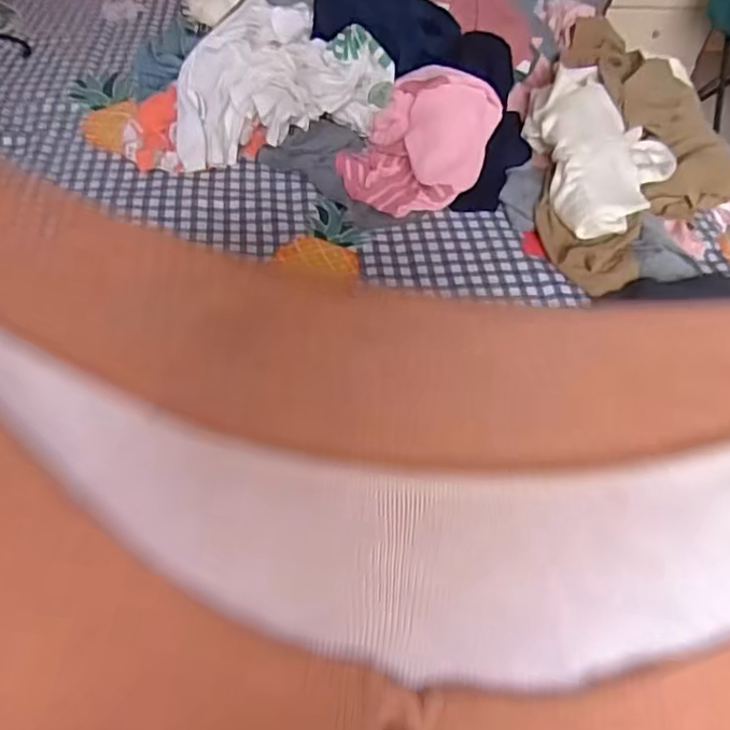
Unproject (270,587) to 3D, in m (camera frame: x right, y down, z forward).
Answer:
(-0.024, 0.056, 0.152)

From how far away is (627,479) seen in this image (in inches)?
5.65

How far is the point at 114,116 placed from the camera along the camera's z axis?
3.306 feet

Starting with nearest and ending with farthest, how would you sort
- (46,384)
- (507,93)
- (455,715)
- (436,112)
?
(46,384) < (455,715) < (436,112) < (507,93)

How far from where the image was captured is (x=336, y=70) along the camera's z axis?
2.916 feet

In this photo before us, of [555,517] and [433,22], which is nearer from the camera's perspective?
[555,517]

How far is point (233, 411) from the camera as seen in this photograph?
0.442 feet

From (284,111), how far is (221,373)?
32.81 inches

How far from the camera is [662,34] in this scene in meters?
1.953

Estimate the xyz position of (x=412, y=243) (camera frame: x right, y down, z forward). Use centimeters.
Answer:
(6.6, -16.8, 87.3)

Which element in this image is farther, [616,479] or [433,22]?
[433,22]

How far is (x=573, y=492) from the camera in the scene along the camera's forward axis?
144 mm

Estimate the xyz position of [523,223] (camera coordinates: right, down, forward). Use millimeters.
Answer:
(225, -201, 903)

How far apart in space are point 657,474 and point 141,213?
0.839m

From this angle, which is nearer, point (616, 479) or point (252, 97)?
point (616, 479)

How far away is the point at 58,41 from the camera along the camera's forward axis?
3.809ft

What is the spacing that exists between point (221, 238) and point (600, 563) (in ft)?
2.555

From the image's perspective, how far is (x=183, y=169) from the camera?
0.923m

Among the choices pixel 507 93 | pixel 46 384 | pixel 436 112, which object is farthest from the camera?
pixel 507 93

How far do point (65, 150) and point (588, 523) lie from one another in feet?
3.361

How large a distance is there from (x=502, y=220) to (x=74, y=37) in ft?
2.934

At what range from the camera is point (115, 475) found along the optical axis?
13.7 cm

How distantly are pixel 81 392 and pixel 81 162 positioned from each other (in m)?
0.937
